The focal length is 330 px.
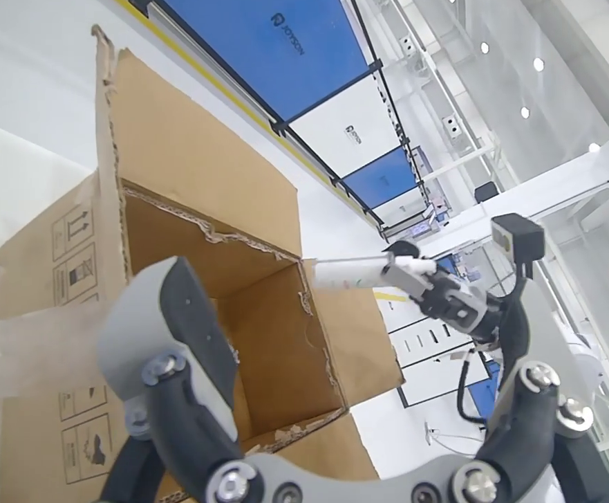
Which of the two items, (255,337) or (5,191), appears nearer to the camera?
(5,191)

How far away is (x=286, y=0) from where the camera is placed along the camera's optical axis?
2149mm

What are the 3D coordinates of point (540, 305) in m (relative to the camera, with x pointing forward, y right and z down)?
(0.096, 0.077, 0.017)

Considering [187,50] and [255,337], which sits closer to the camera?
[255,337]

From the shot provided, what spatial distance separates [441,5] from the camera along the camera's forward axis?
6.312m

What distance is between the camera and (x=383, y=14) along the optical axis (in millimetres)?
5931

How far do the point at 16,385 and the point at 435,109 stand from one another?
7.196 meters

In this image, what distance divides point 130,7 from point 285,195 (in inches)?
81.20

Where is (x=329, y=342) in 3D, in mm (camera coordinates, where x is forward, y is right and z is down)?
(455, 35, 127)

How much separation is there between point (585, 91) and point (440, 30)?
10.550 ft

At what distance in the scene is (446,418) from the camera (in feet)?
12.433

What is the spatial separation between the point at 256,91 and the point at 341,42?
29.32 inches

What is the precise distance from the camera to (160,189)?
313 millimetres

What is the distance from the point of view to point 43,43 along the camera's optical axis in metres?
1.314

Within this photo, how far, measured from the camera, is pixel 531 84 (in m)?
5.098

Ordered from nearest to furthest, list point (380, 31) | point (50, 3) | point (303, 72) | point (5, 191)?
1. point (5, 191)
2. point (50, 3)
3. point (303, 72)
4. point (380, 31)

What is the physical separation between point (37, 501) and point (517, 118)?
7.405m

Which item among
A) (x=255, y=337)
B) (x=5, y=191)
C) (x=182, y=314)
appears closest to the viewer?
(x=182, y=314)

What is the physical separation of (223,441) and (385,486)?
3.6cm

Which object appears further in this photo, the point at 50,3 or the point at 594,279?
the point at 594,279

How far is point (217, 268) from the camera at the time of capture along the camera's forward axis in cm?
45.6

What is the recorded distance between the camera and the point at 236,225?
1.298 ft

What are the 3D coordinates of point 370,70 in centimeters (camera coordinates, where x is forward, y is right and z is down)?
(278.0, 55.1, -152.9)
